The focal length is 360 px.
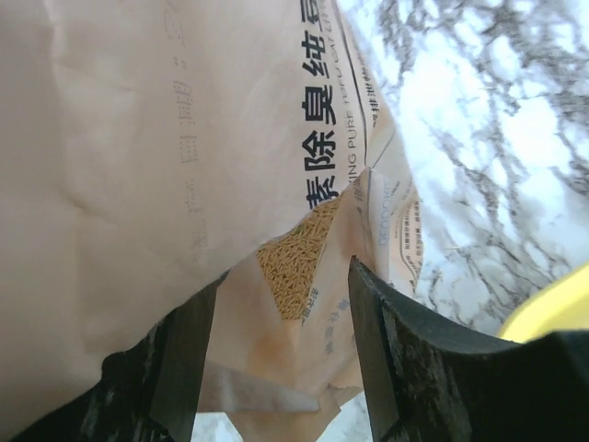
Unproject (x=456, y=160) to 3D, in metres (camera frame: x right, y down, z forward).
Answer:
(0.125, -0.049, 0.282)

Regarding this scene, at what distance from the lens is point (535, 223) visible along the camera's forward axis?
0.872ft

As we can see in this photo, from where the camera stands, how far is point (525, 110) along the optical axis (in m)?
0.279

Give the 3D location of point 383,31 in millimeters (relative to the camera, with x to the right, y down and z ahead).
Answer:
(74, -164, 307)

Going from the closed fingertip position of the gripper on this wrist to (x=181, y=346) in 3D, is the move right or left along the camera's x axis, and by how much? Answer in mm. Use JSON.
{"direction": "left", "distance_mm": 27}

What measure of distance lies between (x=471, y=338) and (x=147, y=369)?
70mm

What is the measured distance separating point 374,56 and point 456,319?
22.2cm

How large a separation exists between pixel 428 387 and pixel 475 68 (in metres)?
0.302

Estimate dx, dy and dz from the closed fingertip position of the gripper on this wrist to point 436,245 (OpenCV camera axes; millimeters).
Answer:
(113, -3, 126)

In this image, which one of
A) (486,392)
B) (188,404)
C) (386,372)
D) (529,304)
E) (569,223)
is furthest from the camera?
(569,223)

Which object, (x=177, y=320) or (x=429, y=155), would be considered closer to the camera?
(x=177, y=320)

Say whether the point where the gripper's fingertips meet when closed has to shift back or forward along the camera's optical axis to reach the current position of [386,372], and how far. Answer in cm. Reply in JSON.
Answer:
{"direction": "back", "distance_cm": 6.1}

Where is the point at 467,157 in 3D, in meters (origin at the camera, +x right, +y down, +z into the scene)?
(0.134, -0.052, 0.281)

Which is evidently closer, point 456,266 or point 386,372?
point 386,372

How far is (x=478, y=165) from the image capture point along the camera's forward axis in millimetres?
279

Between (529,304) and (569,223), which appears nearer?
(529,304)

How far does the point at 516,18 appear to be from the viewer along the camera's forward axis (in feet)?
0.955

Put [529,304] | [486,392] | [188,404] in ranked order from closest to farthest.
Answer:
[486,392], [188,404], [529,304]

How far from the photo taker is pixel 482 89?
0.287 meters

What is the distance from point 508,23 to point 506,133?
9.4 centimetres

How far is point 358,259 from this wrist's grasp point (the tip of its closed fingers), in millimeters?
33

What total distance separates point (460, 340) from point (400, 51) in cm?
29.2

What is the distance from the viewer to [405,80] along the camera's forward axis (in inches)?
11.73

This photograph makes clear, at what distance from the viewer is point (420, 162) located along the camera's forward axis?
0.938 feet

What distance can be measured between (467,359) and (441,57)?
0.309 metres

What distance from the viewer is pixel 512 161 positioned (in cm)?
27.5

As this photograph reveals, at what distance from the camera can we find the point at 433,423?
0.064 metres
